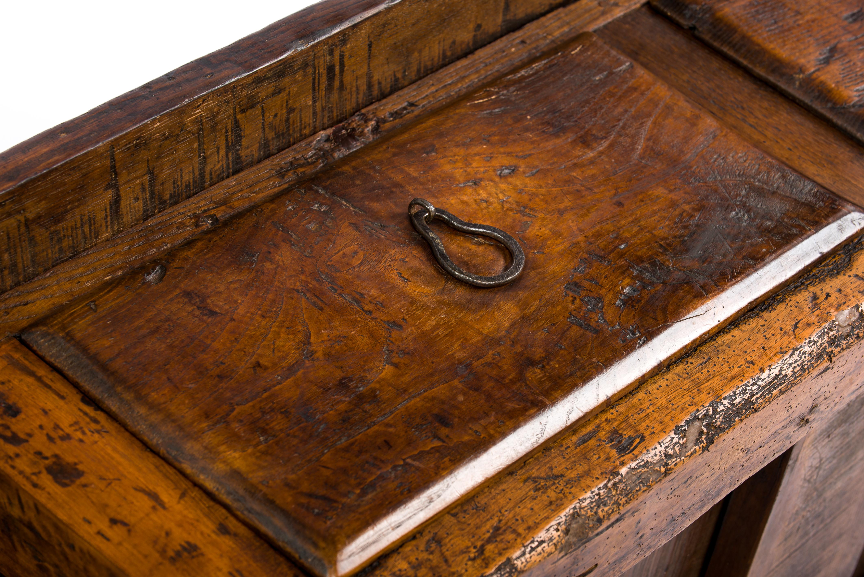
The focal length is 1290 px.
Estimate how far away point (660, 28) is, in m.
0.83
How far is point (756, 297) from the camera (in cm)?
68.3
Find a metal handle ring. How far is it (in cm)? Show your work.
Position in the image: (468, 228)
Endpoints: (408, 211), (518, 275)
Apparent size = √((518 - 408)² + (275 - 211)²) = 127 px
Actual size ≈ 6.8 cm
Depth = focal length × actual size / apparent size = 1290 × 6.8 / 127 = 69.1 cm
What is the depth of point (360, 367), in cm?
63.9
